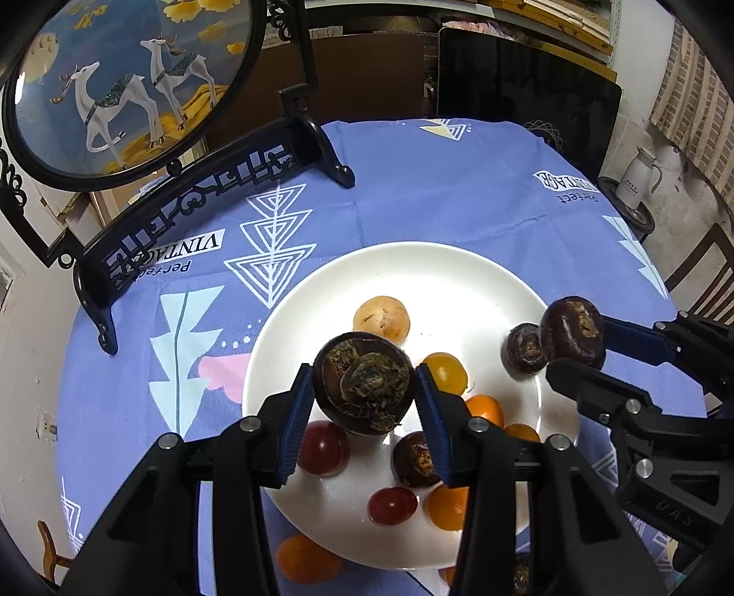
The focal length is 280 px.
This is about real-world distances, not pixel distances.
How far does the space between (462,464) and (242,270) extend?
277mm

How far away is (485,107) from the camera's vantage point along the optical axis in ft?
2.725

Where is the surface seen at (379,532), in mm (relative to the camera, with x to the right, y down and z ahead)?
(11, 157, 143)

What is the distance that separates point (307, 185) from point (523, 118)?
110.5 centimetres

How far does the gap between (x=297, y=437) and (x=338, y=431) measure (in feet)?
0.294

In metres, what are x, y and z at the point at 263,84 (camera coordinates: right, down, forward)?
(-0.341, -0.744, 0.710)

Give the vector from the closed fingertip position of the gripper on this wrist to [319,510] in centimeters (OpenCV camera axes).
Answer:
(-2.9, 10.5, 1.9)

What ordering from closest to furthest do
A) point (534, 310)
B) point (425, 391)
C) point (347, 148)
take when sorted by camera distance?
point (425, 391), point (534, 310), point (347, 148)

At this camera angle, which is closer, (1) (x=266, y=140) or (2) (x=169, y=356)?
(2) (x=169, y=356)

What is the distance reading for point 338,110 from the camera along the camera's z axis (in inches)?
33.20

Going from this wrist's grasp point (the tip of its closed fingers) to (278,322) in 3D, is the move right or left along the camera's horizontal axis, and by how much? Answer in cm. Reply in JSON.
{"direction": "left", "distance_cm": 6.4}

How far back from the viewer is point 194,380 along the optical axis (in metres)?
0.218

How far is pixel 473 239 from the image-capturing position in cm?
28.9

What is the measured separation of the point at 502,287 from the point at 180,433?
0.317 meters

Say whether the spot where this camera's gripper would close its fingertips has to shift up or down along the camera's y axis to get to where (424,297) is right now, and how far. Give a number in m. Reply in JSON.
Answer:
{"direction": "up", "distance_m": 0.038}

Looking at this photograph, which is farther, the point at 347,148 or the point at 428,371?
the point at 347,148

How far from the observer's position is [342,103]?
824mm

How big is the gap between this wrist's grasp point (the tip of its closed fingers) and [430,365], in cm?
6.9

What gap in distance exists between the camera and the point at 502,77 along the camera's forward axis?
2.368 feet

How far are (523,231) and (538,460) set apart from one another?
0.298 meters

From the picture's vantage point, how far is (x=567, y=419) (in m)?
0.161

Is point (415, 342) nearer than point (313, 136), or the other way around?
point (415, 342)

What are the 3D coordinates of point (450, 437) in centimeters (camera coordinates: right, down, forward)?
(2.6, 4.0, 7.3)

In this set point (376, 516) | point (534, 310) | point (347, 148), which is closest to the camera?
point (376, 516)

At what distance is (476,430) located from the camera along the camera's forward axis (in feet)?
0.238

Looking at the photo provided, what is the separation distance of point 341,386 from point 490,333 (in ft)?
0.557

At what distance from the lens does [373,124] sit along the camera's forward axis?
44.6 centimetres
